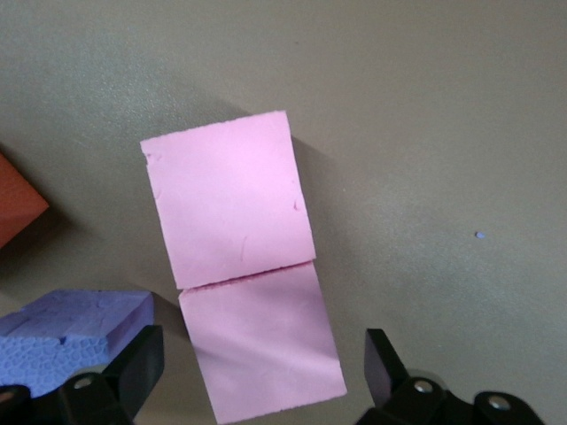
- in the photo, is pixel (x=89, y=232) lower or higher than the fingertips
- Higher
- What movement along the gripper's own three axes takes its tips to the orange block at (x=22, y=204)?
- 12.8 centimeters left / 6.7 centimeters up / 2.0 centimeters forward
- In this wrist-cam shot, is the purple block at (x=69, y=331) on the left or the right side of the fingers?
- Left
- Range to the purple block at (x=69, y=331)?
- 15.0 centimeters
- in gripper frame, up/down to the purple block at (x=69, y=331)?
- 1.2 centimeters up
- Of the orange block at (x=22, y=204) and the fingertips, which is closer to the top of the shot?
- The orange block at (x=22, y=204)
